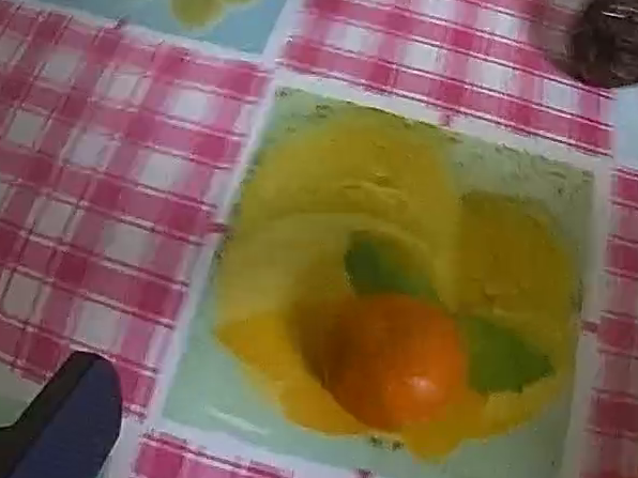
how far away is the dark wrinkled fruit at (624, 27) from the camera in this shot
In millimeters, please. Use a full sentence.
From the viewpoint of this photo, the dark wrinkled fruit at (624, 27) is 214 millimeters away.
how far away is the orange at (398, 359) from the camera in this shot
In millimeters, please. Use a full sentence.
From the viewpoint of this photo, the orange at (398, 359) is 152 millimeters away.
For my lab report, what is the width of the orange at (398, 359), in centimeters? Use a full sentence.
The orange at (398, 359) is approximately 3.5 centimeters in width.
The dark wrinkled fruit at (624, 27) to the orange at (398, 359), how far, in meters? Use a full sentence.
The dark wrinkled fruit at (624, 27) and the orange at (398, 359) are 0.138 meters apart.
